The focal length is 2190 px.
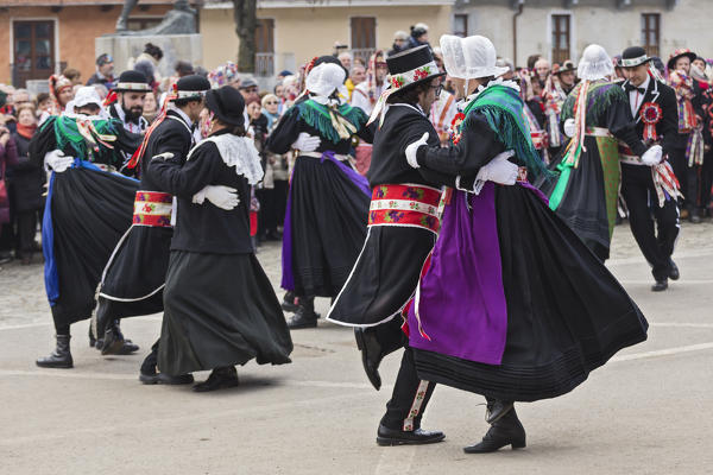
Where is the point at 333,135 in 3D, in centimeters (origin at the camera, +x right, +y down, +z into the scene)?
(-18, -80, 1727)

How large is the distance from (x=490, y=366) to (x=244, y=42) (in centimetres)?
5491

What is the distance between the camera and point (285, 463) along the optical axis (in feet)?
32.4

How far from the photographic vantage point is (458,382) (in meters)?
9.79

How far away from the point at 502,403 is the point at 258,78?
158ft

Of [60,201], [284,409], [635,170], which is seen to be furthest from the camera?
[635,170]

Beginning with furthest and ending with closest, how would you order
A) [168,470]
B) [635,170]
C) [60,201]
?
[635,170]
[60,201]
[168,470]

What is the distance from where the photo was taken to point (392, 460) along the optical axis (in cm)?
996

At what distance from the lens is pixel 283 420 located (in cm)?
1148

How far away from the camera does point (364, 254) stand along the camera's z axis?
441 inches

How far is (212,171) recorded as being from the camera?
12.8 m

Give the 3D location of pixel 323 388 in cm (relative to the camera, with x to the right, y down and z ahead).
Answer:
(-19, 89, 1292)

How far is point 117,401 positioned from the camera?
12.7 meters

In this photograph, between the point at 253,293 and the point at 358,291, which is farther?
the point at 253,293

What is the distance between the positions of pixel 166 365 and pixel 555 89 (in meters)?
15.8

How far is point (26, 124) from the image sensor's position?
24.5 meters

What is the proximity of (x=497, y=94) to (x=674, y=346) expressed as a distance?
15.3 ft

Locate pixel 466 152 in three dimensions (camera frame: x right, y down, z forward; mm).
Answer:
(496, -384, 9899)

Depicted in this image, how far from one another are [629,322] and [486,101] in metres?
1.22

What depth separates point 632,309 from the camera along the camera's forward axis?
10.2 meters

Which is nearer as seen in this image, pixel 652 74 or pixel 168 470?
pixel 168 470

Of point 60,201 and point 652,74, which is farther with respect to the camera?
point 652,74

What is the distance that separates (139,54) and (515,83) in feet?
92.8
